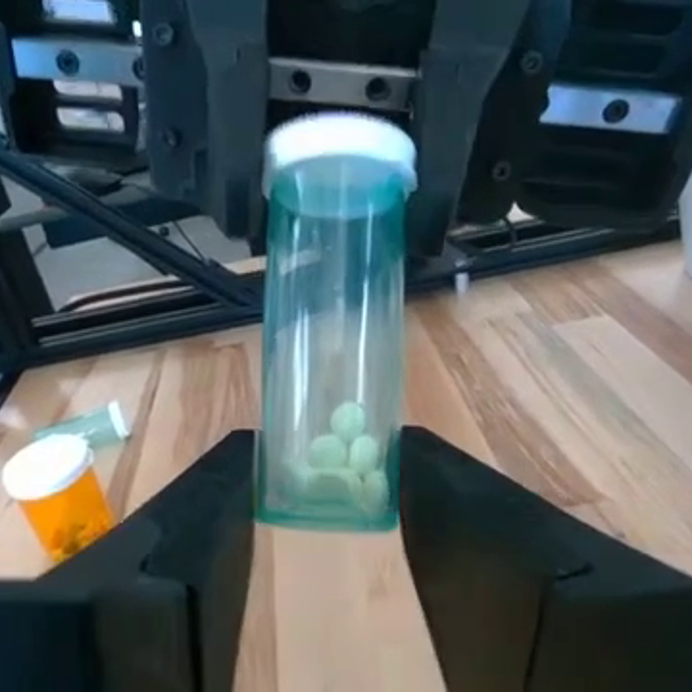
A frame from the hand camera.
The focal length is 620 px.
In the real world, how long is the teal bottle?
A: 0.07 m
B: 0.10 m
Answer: A
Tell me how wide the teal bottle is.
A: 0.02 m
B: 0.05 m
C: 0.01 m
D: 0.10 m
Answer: A
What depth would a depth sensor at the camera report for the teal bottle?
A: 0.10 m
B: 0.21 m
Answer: A
